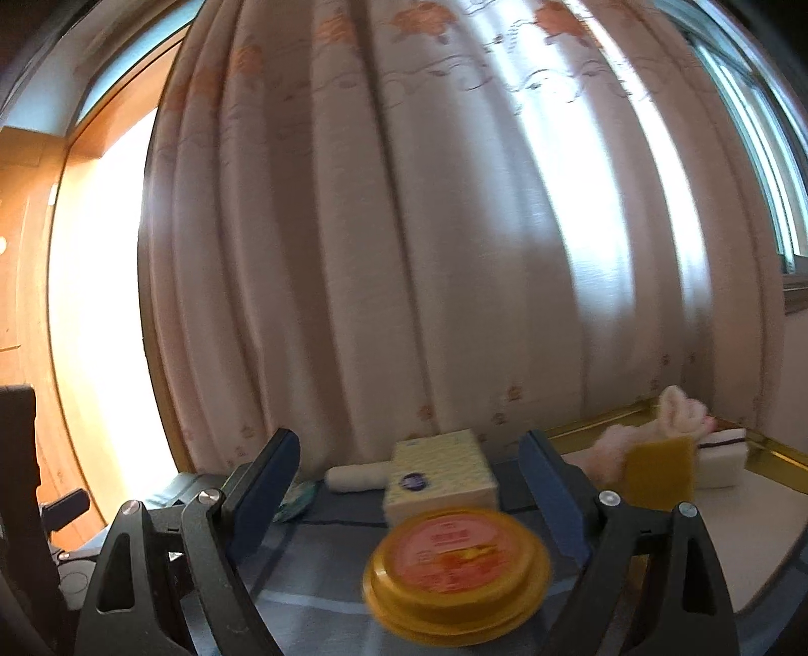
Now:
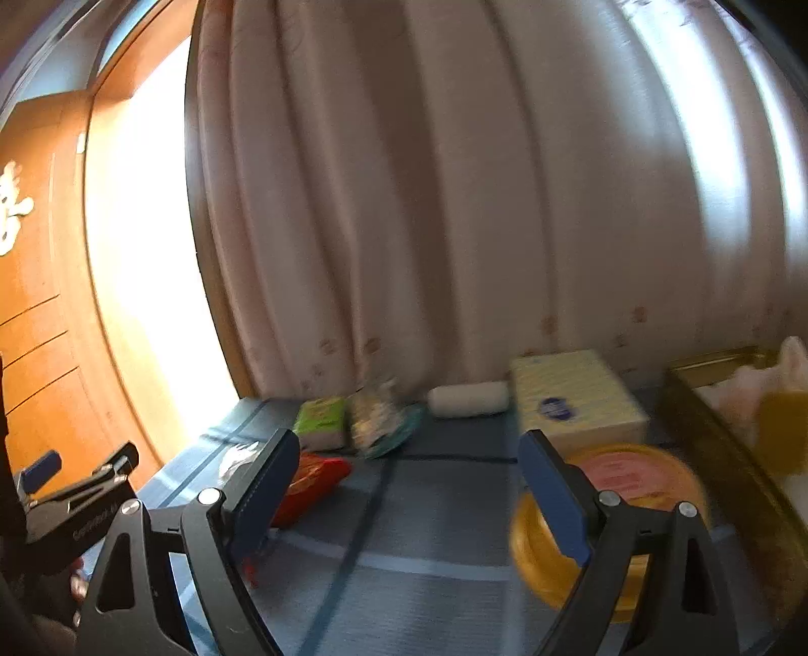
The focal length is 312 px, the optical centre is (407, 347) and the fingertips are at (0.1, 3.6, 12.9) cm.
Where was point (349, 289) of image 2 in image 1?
[259, 385]
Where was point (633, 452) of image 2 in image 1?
[471, 514]
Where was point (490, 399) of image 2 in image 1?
[376, 477]
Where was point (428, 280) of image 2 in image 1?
[322, 379]
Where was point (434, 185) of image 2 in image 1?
[324, 299]
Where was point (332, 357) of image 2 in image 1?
[251, 440]
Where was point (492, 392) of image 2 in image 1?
[378, 470]
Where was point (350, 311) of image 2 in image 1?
[261, 403]
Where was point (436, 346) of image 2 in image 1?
[332, 433]
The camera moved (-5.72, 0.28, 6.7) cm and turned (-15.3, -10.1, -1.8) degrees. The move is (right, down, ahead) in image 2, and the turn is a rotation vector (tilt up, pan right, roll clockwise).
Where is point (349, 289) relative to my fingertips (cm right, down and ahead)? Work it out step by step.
Same point in image 1: (259, 385)
Lens distortion: too large to triangulate
Depth: about 33.3 cm
Right of the camera: about -6.4 cm
Down from the camera: about -6.3 cm
Offset = (right, down, depth) - fingertips = (-6.4, -6.3, 33.3) - (0.1, 3.6, 12.9) = (-6.5, -9.9, 20.4) cm
Would the fingertips close on that exact spot? no
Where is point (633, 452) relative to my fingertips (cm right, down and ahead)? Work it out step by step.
Same point in image 1: (471, 514)
Lens distortion: too large to triangulate
Depth: about 14.2 cm
Right of the camera: about 13.5 cm
Down from the camera: about 6.3 cm
Offset = (right, down, depth) - fingertips = (13.5, 6.3, 14.2) - (0.1, 3.6, 12.9) = (13.4, 2.7, 1.3) cm
Would the fingertips close on that exact spot? no
